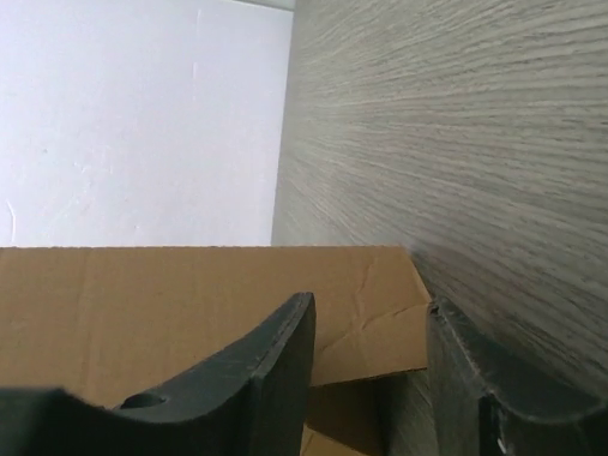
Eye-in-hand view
left shift needed to align gripper with the cardboard at column 85, row 319? Answer yes or no.
yes
